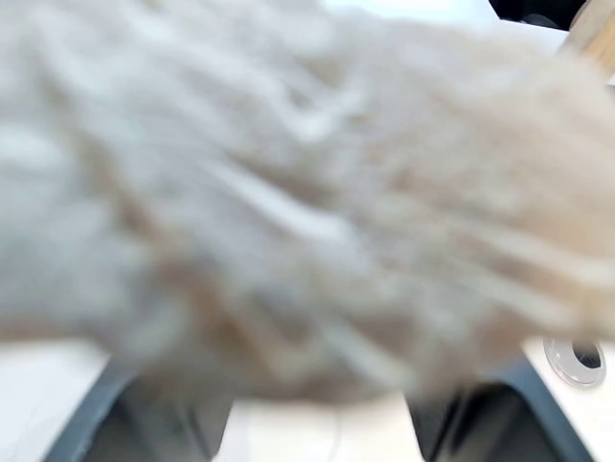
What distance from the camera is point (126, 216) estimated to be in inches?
3.15

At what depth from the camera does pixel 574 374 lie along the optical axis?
8.99 inches

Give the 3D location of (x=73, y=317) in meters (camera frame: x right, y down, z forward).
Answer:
(-0.056, 0.017, 0.069)

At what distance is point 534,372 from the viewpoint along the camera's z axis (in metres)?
0.054

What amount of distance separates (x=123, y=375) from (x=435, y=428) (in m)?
0.067

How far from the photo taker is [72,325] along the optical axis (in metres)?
0.066

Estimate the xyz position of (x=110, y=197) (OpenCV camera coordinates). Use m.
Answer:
(-0.058, -0.014, 0.084)

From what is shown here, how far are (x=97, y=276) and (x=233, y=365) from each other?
0.139 feet

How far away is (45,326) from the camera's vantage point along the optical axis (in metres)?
0.065

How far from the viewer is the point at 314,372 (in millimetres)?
59

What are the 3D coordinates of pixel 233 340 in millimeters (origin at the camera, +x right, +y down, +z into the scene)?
(-19, 23, 71)

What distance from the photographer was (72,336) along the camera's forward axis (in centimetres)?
6.3

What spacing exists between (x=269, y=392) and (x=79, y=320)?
0.162 ft

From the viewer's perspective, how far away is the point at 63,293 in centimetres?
7.2

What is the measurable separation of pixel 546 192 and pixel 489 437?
0.063m

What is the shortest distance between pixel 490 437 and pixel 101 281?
0.096 m

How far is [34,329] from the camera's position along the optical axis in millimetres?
65
